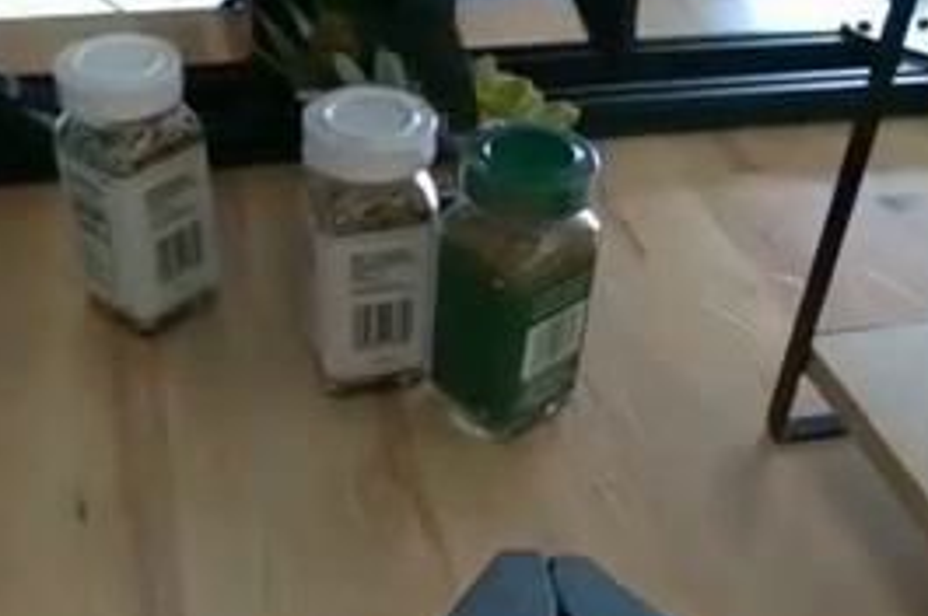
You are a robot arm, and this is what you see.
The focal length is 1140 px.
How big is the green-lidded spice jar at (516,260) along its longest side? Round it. Roughly 11 cm.
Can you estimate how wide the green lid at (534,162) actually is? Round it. Roughly 4 cm.
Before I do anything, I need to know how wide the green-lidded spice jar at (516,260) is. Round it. Roughly 5 cm.
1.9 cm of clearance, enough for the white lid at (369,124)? Nope.
